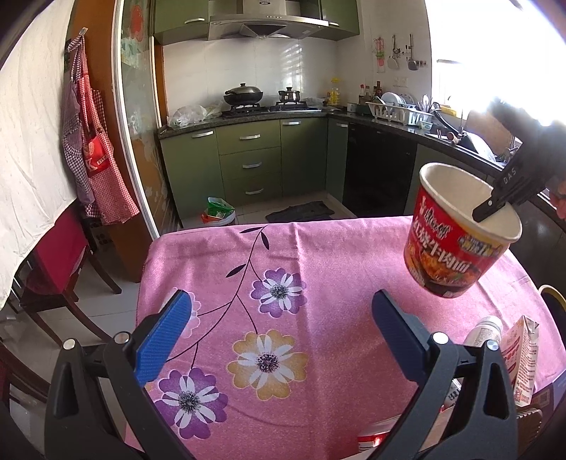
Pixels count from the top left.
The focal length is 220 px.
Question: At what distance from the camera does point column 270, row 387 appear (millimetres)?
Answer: 156 mm.

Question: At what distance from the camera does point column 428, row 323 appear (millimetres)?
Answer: 190 mm.

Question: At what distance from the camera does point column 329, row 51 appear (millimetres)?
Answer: 1655 mm.

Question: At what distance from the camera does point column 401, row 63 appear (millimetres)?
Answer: 1158 mm.

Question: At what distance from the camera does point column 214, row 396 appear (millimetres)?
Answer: 146 mm.

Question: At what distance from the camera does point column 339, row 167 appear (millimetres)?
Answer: 1611 mm.

